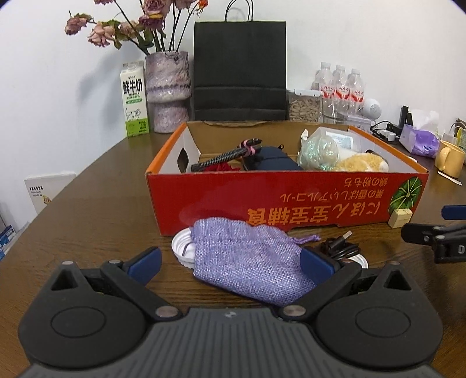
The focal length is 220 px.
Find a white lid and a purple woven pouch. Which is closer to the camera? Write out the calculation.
White lid: at (182, 243), depth ≈ 18.6 cm
Purple woven pouch: at (250, 261), depth ≈ 15.2 cm
Depths: 15.2 < 18.6
Closer to the camera: purple woven pouch
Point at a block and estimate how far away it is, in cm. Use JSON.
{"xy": [400, 217], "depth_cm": 20.5}
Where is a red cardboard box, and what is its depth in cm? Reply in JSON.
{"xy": [287, 200], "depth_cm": 19.4}
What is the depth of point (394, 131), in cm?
63.6
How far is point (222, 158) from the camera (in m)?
0.278
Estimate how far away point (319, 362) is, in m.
0.037
